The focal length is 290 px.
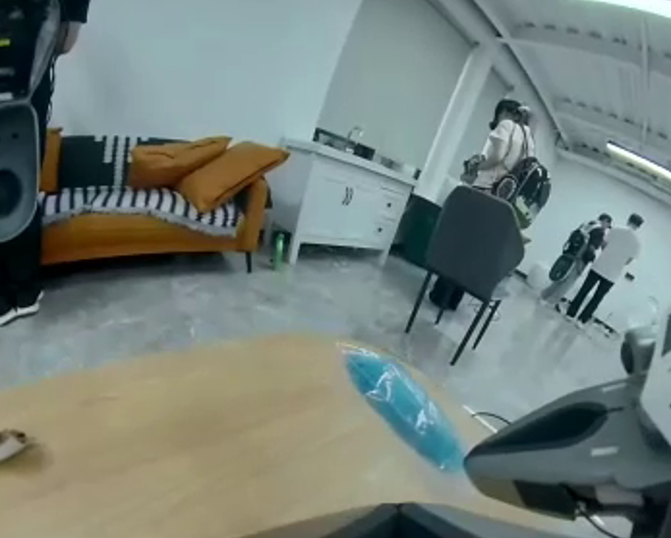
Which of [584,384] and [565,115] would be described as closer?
[584,384]

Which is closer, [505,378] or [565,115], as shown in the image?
[505,378]

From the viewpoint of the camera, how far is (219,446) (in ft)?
0.84

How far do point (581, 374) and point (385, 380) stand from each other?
8.158 ft

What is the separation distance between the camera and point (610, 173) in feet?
11.89

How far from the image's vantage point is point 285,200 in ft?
7.01

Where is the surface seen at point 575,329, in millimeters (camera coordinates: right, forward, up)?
(2950, 2840, -589)

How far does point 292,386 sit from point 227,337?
34.55 inches

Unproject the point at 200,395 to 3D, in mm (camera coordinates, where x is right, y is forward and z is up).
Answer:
(-164, 313, -138)

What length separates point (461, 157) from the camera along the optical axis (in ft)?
11.65

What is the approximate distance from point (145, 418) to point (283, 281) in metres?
1.52

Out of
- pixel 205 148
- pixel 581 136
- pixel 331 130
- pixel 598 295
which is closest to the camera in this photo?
pixel 205 148

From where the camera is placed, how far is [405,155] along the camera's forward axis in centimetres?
309.8

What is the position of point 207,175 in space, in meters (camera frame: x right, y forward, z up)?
(-0.627, 1.475, 0.477)

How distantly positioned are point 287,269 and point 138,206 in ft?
3.09

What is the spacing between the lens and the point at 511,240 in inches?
41.80

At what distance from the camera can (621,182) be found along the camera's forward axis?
3.48 metres

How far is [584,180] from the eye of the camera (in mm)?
3958

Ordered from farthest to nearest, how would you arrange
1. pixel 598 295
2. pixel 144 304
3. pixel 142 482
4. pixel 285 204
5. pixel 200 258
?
pixel 598 295 → pixel 285 204 → pixel 200 258 → pixel 144 304 → pixel 142 482

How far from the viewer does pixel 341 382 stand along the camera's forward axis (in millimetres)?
392

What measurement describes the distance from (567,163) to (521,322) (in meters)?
3.72

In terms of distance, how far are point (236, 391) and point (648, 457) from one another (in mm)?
378

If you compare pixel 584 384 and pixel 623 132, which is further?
pixel 623 132
